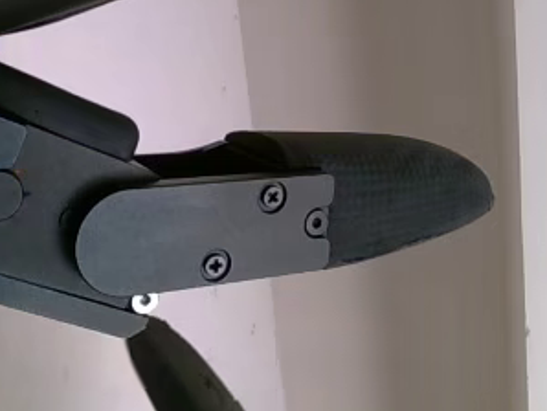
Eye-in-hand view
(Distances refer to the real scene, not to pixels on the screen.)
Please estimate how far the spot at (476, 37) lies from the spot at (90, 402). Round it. 37 centimeters
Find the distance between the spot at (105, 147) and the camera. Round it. 8 centimeters
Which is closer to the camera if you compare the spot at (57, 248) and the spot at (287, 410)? the spot at (57, 248)
